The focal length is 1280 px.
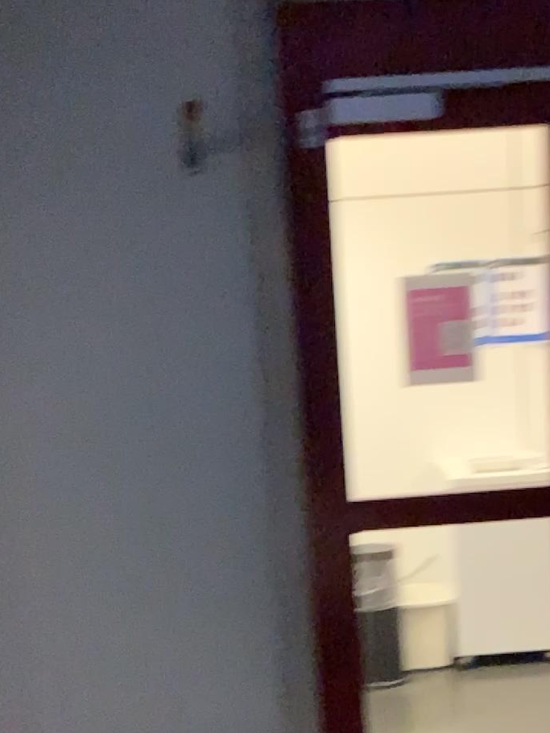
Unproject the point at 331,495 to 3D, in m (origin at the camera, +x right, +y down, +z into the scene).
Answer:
(0.15, 0.34, 3.38)

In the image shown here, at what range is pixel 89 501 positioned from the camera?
10.7 ft

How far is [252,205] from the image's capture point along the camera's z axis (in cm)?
327

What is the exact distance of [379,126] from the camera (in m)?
3.34

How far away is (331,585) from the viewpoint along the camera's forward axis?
11.0 feet

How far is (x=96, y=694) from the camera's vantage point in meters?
3.28

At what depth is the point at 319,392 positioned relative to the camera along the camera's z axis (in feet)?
11.0

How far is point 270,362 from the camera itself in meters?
3.28

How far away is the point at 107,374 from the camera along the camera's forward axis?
10.7 feet

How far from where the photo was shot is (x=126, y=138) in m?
3.25

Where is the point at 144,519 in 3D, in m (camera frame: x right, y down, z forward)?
(-0.34, 0.39, 3.27)

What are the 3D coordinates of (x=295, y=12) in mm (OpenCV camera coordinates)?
(52, -901, 3357)
